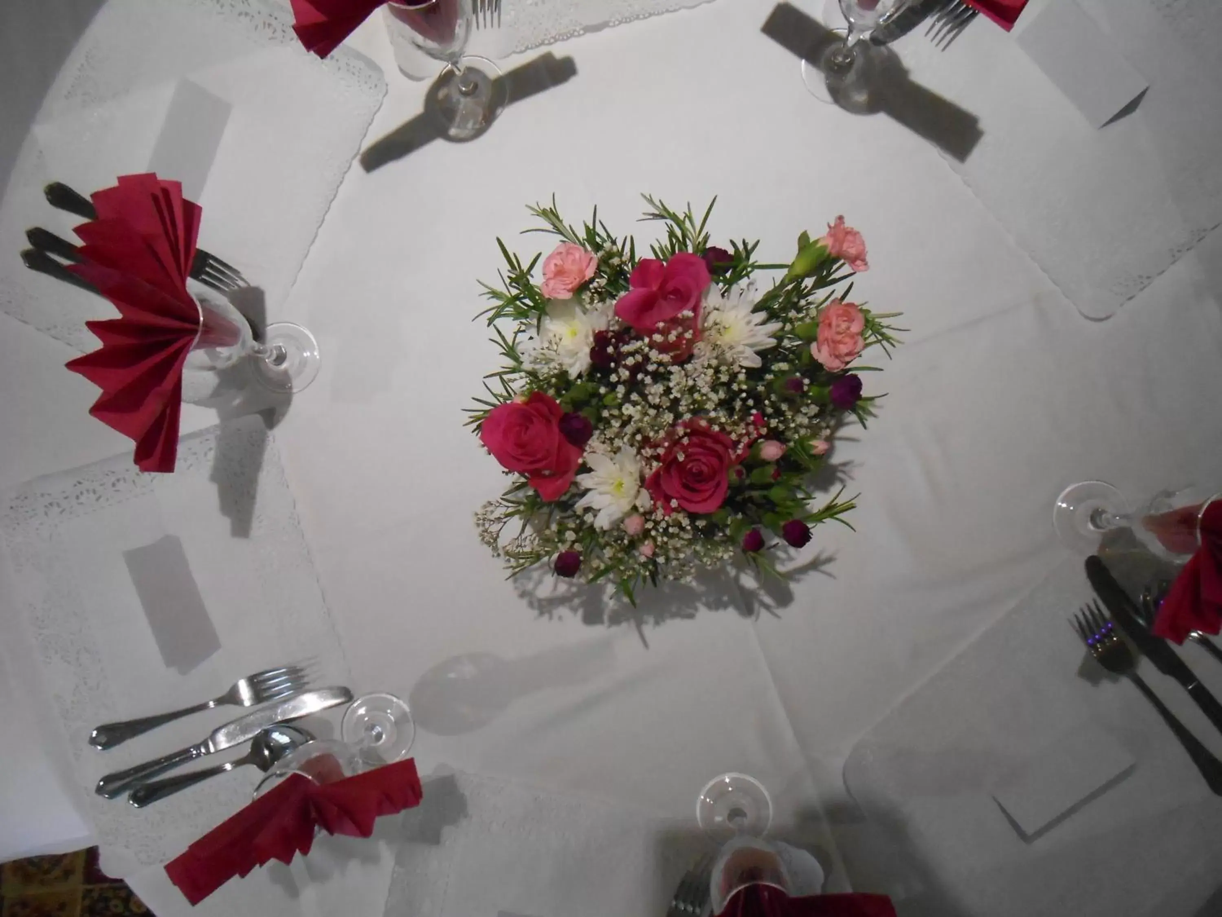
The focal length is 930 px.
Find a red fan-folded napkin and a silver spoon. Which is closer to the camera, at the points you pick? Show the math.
Red fan-folded napkin: at (146, 308), depth: about 67.0 cm
Silver spoon: at (257, 757), depth: about 78.3 cm
Comparison: 67.0 < 78.3
Closer: red fan-folded napkin
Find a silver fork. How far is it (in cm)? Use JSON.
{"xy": [231, 697], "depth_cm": 79.9}
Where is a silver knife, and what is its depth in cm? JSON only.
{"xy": [227, 736], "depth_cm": 78.7}
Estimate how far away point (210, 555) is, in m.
0.818
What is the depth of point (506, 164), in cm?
84.7
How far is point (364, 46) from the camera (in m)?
0.859
